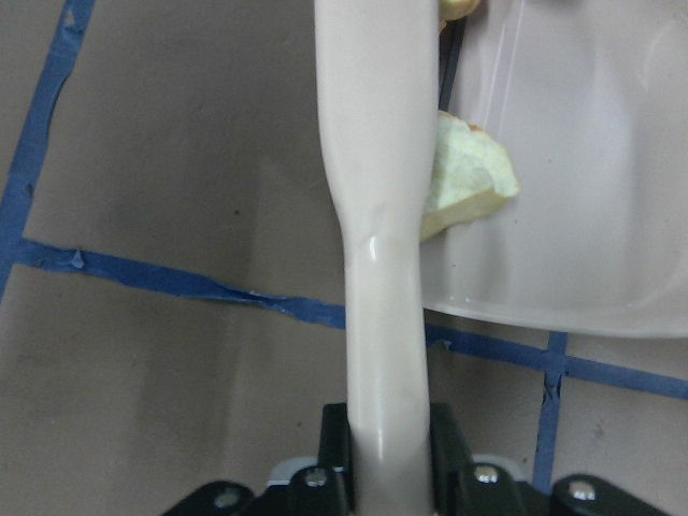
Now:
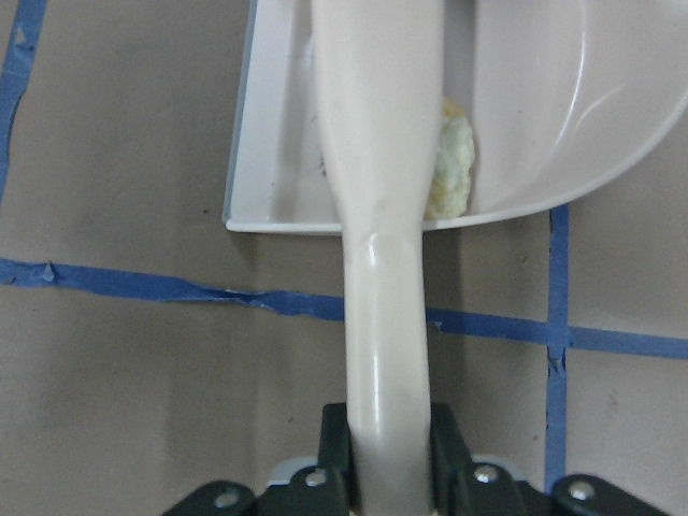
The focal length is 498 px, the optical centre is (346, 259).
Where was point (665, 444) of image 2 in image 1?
[642, 475]
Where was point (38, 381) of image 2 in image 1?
[59, 364]
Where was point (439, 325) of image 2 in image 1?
[448, 344]
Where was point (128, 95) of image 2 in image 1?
[171, 89]
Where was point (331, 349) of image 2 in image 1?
[344, 359]
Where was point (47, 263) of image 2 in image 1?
[77, 250]
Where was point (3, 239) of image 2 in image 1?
[36, 220]
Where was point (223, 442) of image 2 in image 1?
[233, 439]
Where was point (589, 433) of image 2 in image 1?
[575, 459]
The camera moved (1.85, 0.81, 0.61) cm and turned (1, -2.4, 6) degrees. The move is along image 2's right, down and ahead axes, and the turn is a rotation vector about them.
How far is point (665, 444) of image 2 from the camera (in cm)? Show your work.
In image 1: (642, 475)
Lens distortion: small
Without the rotation = (642, 475) rotated by (-1, 2.4, -6) degrees = (696, 457)
Parallax in x = 696 − 665 = 31 px
Pixels from centre = 696 − 346 = 350 px
Depth = (focal length × move right − pixels from centre × move ahead) ÷ parallax = (498 × 1.85 − 350 × 0.61) ÷ 31 = (921.3 − 213.5) ÷ 31 = 707.8 ÷ 31 = 22.8 cm
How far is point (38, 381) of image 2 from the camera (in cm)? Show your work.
In image 1: (59, 364)
Lens distortion: small
Without the rotation = (59, 364) rotated by (-1, 2.4, -6) degrees = (98, 399)
Parallax in x = 98 − 38 = 60 px
Pixels from centre = 98 − 346 = -248 px
Depth = (focal length × move right − pixels from centre × move ahead) ÷ parallax = (498 × 1.85 − (-248) × 0.61) ÷ 60 = (921.3 − (-151.28)) ÷ 60 = 1072.58 ÷ 60 = 17.9 cm
